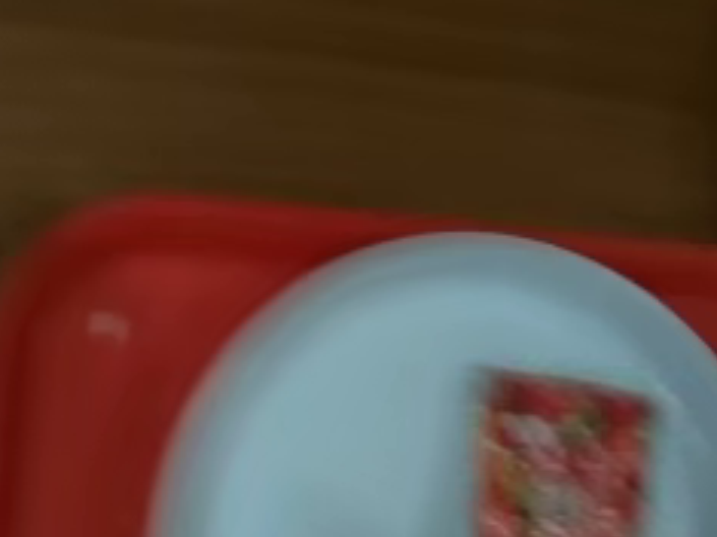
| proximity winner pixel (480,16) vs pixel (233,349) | pixel (233,349) |
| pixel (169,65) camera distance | 12.0 inches |
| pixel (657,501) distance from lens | 12.1 inches |
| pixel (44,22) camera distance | 11.7 inches |
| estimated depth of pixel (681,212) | 13.3 inches |
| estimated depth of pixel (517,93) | 13.1 inches |
